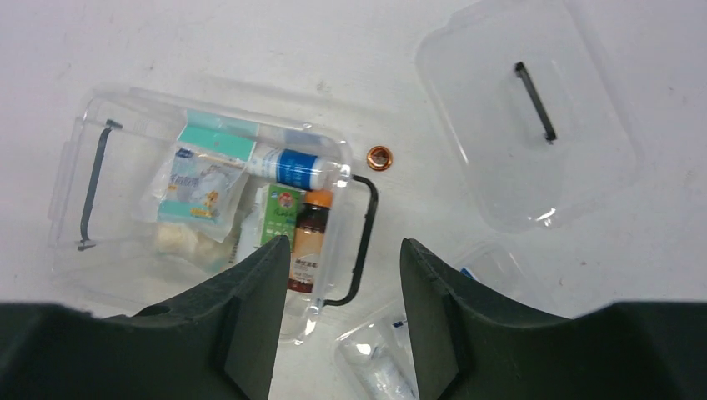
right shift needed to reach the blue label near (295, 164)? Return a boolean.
False
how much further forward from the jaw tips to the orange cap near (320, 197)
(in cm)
About 14.4 cm
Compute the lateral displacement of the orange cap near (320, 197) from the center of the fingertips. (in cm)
2.6 cm to the left
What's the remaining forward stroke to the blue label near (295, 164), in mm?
About 152 mm
